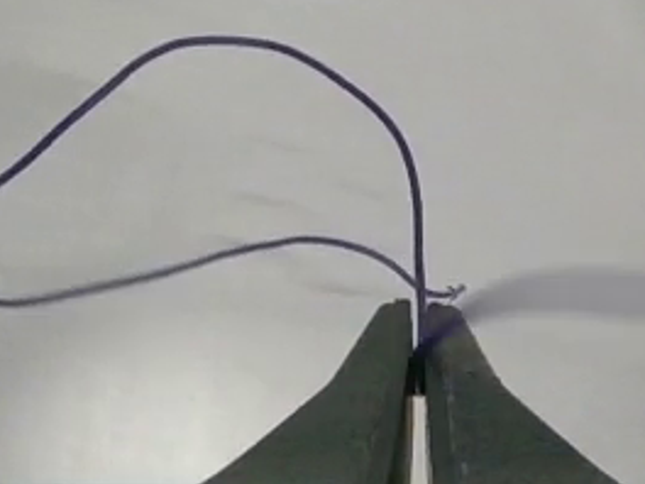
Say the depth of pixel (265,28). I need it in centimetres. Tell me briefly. From where the picture was taken, pixel (265,28) is about 29.3 centimeters away.
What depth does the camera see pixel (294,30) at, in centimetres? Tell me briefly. The camera sees pixel (294,30) at a depth of 29.8 centimeters.
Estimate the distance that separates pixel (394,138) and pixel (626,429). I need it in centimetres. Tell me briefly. The distance separating pixel (394,138) and pixel (626,429) is roughly 14.0 centimeters.
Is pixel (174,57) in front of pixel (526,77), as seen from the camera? Yes
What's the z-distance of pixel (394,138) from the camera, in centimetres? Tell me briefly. Looking through the camera, pixel (394,138) is about 31.0 centimeters away.
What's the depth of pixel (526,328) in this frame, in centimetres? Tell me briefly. The estimated depth of pixel (526,328) from the camera is 32.6 centimeters.
